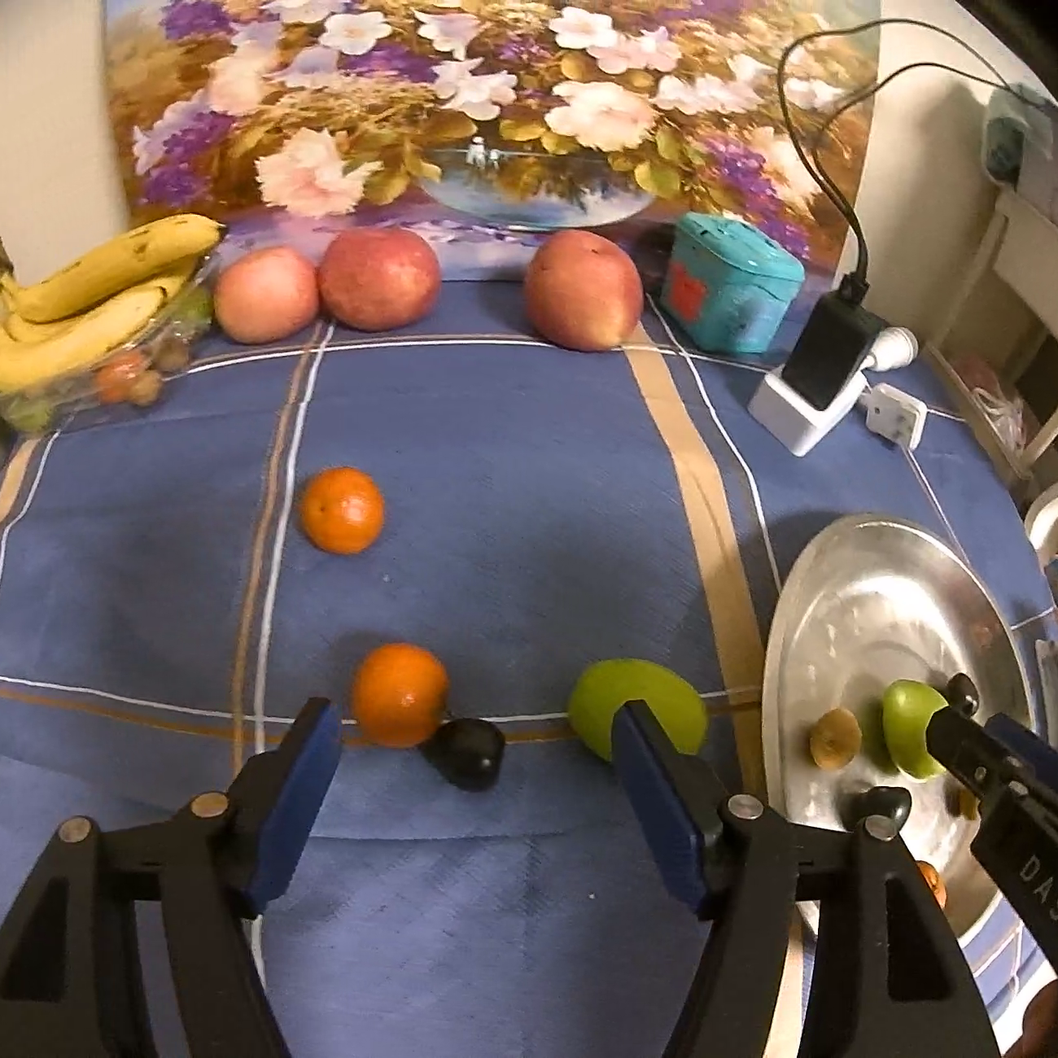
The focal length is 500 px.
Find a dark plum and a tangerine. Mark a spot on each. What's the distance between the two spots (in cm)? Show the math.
Dark plum: pixel (468, 754), depth ≈ 15.8 cm
Tangerine: pixel (400, 694), depth ≈ 15.8 cm
Gap in the image plane ≈ 3.0 cm
Depth gap = 15.8 - 15.8 = 0.0 cm
Total distance = √(gap in the image plane² + depth gap²) = √(3.0² + 0.0²) = 3.0 cm
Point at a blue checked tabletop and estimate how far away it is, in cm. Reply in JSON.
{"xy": [504, 440], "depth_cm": 24.5}
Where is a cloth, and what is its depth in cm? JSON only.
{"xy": [544, 841], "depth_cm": 16.0}
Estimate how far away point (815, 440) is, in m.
0.25
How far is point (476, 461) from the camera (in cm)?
23.7
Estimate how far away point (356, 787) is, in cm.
16.8
